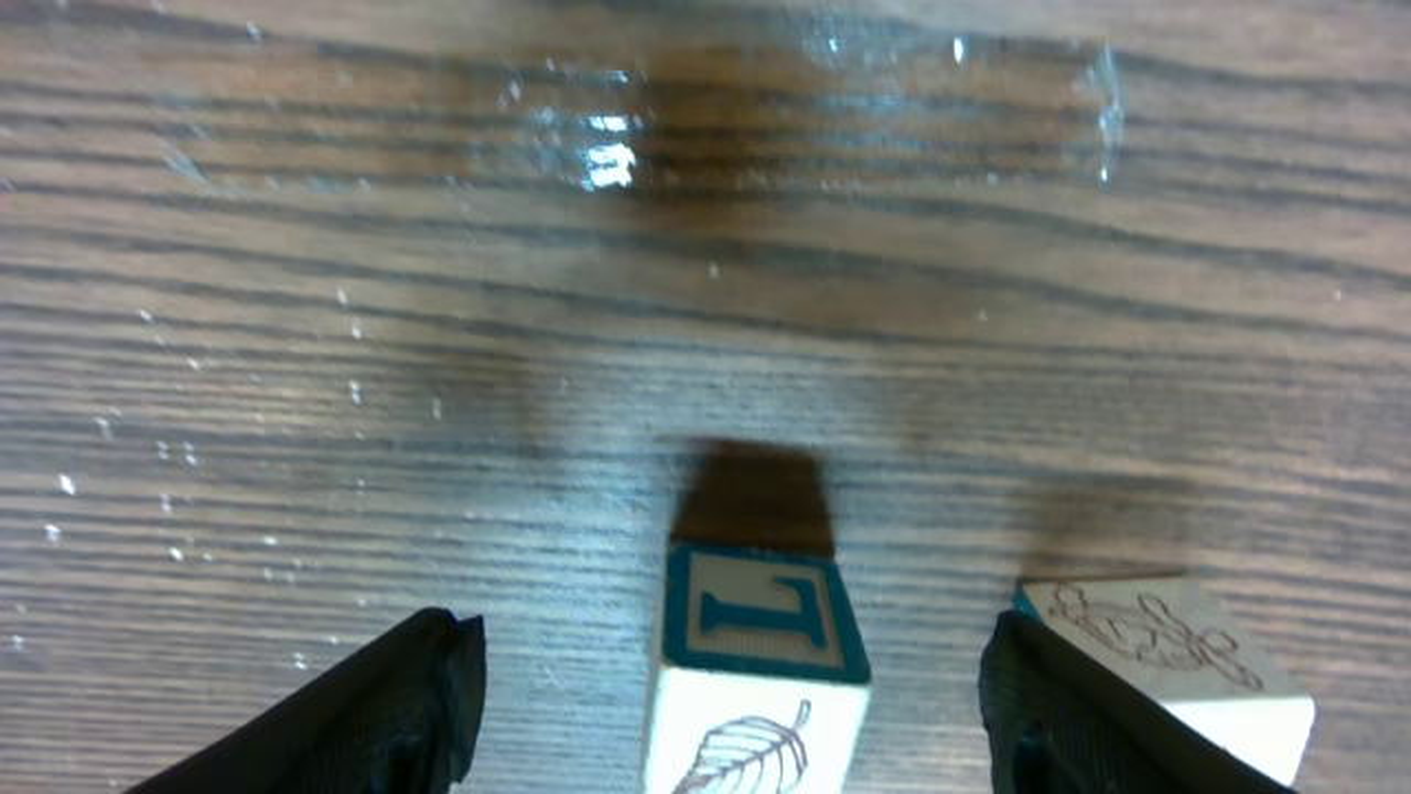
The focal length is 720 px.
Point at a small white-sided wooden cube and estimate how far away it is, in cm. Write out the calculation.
Position in the image: (761, 673)
Endpoints: (653, 666), (868, 686)
Apparent size = √((868 − 653)² + (686 − 666)²) = 216 px
Actual size ≈ 3.0 cm
Depth = focal length × actual size / apparent size = 720 × 3.0 / 216 = 10.0 cm
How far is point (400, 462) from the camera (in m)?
0.117
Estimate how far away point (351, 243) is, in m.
0.104
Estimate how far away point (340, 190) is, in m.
0.101
